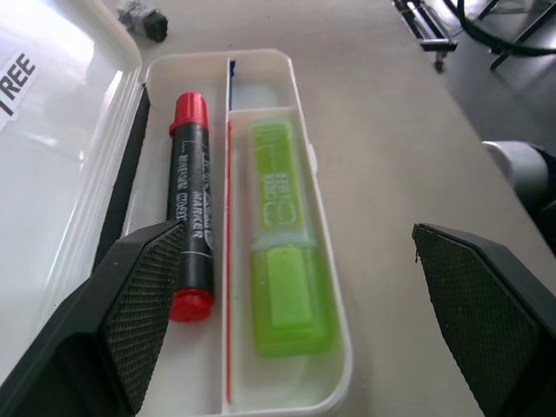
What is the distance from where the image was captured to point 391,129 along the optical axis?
0.661 ft

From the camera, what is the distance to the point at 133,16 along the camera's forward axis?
9.75 inches

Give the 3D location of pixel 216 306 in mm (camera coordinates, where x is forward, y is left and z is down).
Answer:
(130, 23, 36)

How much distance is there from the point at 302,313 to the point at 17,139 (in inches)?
4.43

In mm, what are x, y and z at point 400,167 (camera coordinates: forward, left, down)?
(182, -66, -23)

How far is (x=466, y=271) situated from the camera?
0.076 metres

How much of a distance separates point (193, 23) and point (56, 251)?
240mm

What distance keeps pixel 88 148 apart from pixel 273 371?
0.375ft

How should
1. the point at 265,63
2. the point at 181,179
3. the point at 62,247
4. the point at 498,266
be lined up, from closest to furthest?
1. the point at 498,266
2. the point at 62,247
3. the point at 181,179
4. the point at 265,63

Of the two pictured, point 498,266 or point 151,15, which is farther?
point 151,15

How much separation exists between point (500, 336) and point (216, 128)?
0.163 meters

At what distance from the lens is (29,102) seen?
0.123 metres

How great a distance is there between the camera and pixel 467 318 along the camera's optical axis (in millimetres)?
74

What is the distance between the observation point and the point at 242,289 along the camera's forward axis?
0.134m

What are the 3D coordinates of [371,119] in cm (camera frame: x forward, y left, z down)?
(20.7, -5.7, -5.5)

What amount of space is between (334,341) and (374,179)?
9.1cm

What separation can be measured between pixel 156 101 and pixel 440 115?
0.559ft

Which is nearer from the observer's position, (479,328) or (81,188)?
(479,328)

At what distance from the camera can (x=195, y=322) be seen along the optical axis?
125mm

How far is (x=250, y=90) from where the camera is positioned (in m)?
0.209

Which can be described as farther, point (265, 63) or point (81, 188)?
point (265, 63)

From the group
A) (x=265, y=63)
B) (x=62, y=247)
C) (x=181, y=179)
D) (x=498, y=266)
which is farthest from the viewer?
(x=265, y=63)

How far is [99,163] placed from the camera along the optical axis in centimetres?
14.3
